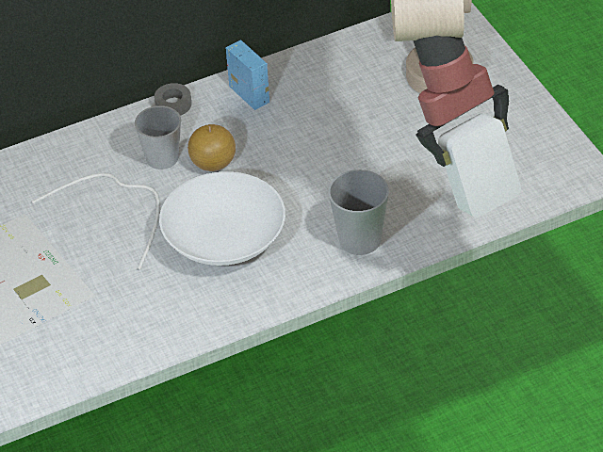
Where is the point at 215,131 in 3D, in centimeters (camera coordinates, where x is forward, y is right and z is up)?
(334.6, -13.1, 14.4)

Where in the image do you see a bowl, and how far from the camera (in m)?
[222, 217], 3.305 m

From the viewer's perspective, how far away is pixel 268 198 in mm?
3290

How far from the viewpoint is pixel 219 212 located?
130.42 inches

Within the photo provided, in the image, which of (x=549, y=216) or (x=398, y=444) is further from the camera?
(x=398, y=444)

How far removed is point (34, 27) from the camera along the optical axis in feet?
12.060

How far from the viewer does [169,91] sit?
11.456 ft

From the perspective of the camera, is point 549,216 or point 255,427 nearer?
point 549,216

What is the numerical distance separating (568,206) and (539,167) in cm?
9.4

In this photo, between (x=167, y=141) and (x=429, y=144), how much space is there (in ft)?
1.874

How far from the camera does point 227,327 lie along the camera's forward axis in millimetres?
3157

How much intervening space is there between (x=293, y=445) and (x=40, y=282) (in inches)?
31.22

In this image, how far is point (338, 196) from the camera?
323.2cm

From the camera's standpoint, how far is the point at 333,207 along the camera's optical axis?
3190 mm

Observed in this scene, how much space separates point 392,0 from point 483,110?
2.053 feet

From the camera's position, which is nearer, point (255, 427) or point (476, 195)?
point (476, 195)

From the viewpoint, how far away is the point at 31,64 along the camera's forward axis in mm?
3726

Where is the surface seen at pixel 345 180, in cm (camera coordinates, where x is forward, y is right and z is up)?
(322.6, 6.4, 6.7)
